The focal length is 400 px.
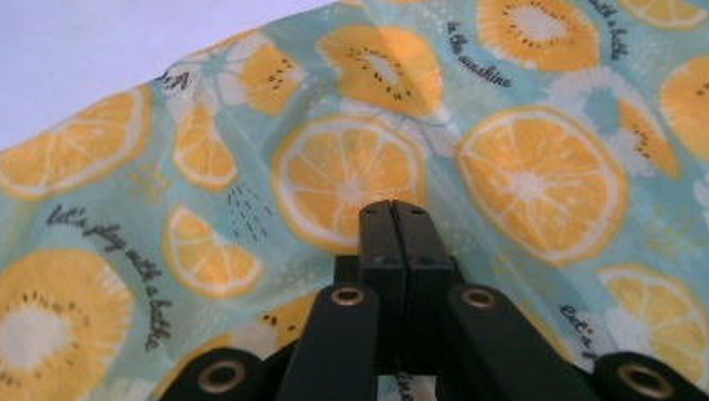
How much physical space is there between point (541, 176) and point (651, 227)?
0.091ft

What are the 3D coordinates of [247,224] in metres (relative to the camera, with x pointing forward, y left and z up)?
(0.096, 0.026, -0.006)

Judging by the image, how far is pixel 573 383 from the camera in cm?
5.2

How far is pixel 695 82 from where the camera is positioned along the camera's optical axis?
0.123 meters

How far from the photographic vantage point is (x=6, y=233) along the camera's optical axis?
0.303 ft

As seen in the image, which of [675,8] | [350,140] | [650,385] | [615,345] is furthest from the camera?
[675,8]

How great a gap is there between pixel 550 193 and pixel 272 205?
2.80 inches

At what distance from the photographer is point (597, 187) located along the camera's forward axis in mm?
101

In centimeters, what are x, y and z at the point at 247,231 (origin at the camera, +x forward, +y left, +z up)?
(9.6, 2.6, -0.8)

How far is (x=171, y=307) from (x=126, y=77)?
10.6cm

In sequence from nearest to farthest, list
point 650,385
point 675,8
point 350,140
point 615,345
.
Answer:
1. point 650,385
2. point 615,345
3. point 350,140
4. point 675,8

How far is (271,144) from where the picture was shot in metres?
0.109

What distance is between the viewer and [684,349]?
8.6 cm

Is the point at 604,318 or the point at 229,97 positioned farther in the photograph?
the point at 229,97

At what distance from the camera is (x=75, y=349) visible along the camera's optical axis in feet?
0.276

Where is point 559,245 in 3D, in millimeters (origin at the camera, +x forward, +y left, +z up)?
(95, -49, -11)

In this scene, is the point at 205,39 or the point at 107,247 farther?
the point at 205,39

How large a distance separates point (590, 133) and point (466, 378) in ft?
0.270

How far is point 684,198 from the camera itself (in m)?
0.101

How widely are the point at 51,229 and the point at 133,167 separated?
2.3 cm

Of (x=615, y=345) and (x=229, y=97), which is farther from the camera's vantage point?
(x=229, y=97)

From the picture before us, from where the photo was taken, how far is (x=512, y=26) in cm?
13.4

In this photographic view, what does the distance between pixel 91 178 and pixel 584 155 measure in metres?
0.128
